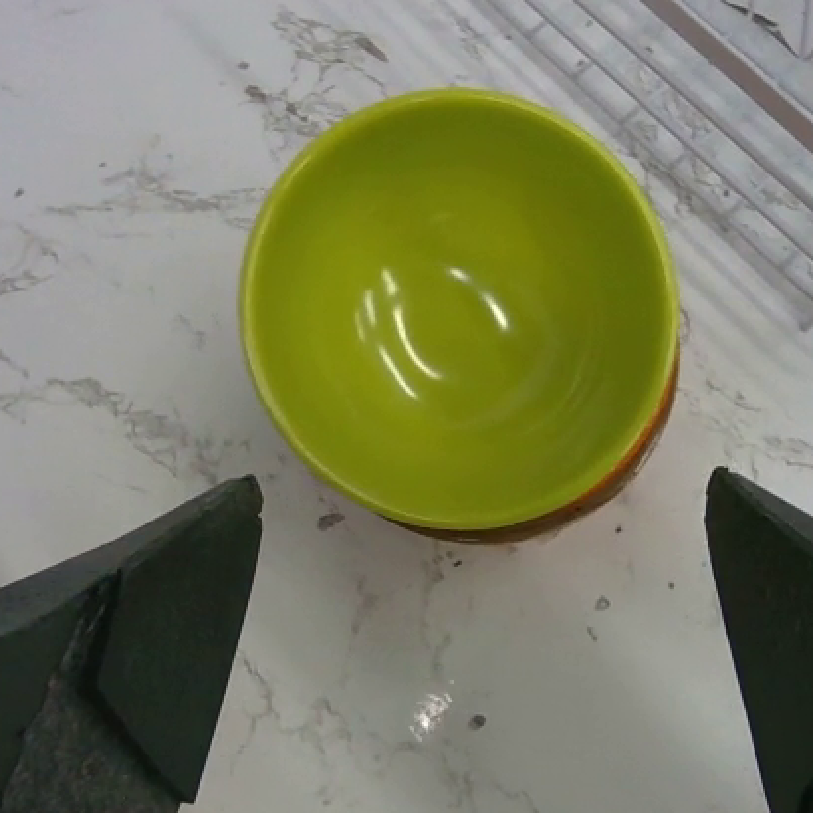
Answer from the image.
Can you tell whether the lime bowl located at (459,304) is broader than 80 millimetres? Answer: yes
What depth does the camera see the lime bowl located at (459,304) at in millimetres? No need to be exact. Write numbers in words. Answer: two hundred thirty-one millimetres
